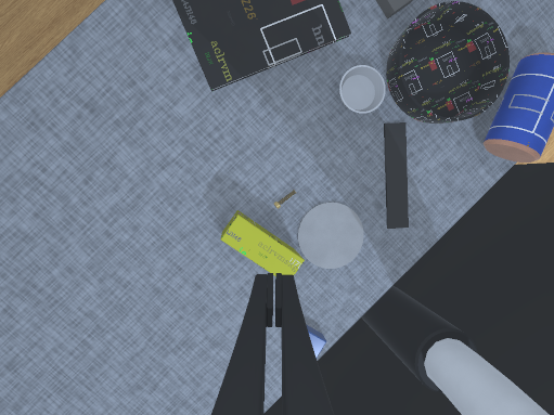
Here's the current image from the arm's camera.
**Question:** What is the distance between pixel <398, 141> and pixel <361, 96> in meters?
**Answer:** About 0.08m.

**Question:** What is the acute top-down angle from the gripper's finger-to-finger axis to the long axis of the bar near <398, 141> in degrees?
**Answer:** About 86°.

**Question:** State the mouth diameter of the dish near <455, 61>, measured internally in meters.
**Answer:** About 0.13m.

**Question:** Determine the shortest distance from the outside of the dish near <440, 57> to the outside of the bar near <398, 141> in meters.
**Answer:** About 0.01m.

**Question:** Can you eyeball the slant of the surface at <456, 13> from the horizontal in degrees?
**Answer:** About 87°.

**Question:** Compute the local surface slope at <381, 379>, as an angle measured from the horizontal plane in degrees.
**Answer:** About 90°.

